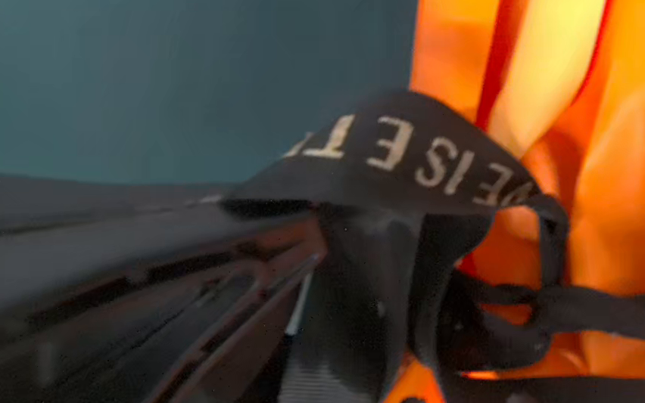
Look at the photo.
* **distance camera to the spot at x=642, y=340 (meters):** 0.108
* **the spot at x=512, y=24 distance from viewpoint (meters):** 0.130
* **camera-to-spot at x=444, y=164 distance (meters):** 0.105
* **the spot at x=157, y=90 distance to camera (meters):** 0.331
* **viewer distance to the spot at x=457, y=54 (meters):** 0.140
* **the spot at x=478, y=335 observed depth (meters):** 0.130
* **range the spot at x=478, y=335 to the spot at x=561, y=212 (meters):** 0.038
